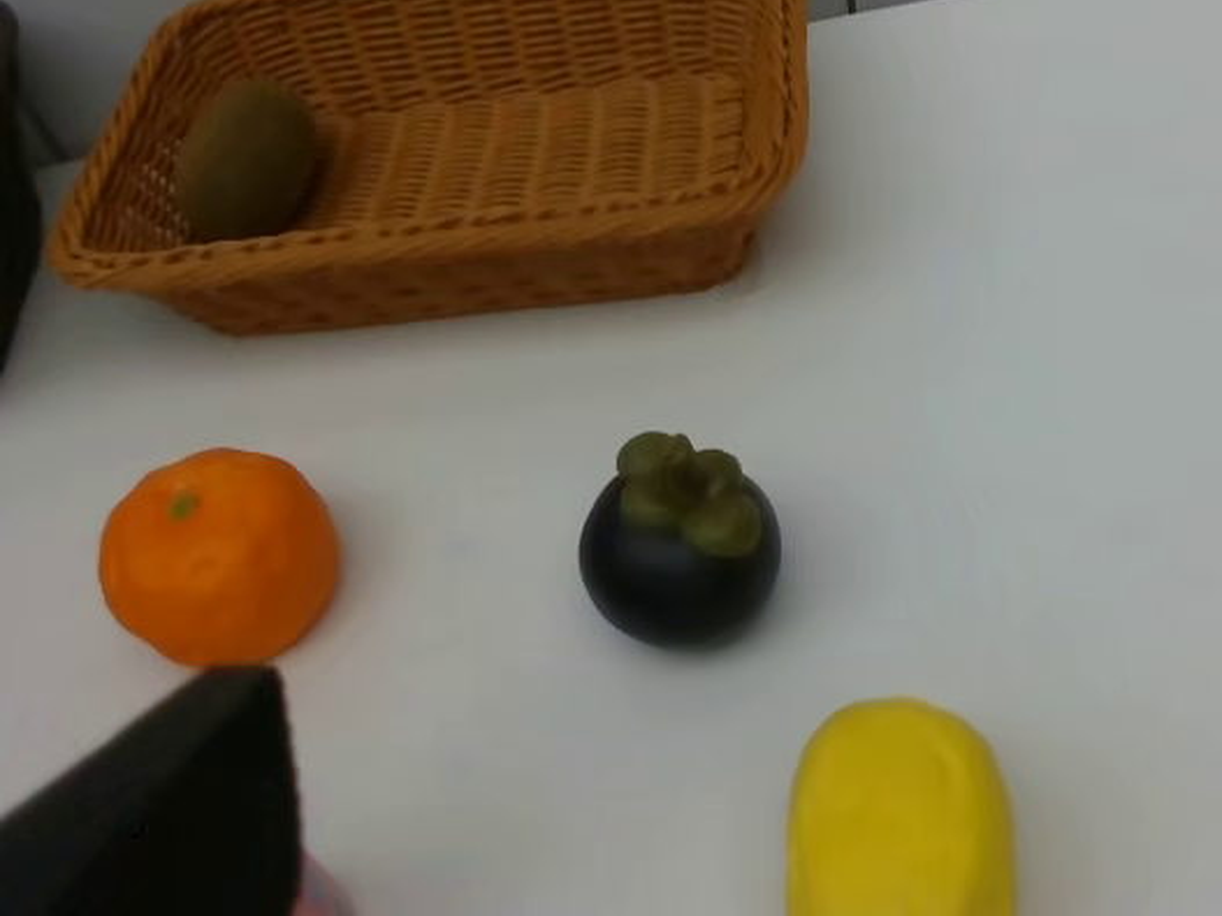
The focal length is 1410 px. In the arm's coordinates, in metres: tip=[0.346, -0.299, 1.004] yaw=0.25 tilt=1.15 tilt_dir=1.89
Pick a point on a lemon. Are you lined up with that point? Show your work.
Lemon: pixel (903, 812)
Where the gripper would land, going straight down: below the picture
Offset right in the picture: about 0.010 m
Offset up in the picture: about 0.089 m
Picture right, in the arm's axes = (cos(yaw), sin(yaw)) = (cos(0.25), sin(0.25)) = (0.969, 0.247)
Picture up, in the arm's axes = (-sin(yaw), cos(yaw)) = (-0.247, 0.969)
Move = offset right * picture right + offset up * picture up = 0.010 * (0.969, 0.247) + 0.089 * (-0.247, 0.969) = (-0.012, 0.089) m
Target = tip + move = (0.346, -0.299) + (-0.012, 0.089) = (0.334, -0.210) m
Length of the move = sqrt((-0.012)^2 + 0.089^2) = 0.090 m
Lined up (within 0.02 m)? 0.090 >= 0.02, so no
